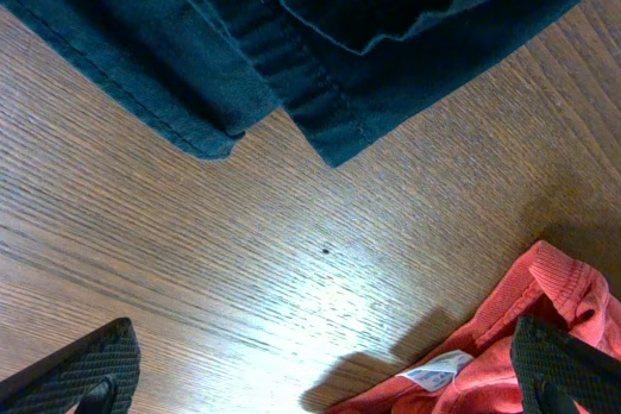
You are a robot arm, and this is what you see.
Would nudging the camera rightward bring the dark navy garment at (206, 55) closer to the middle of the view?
no
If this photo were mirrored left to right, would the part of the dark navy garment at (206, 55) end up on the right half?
yes
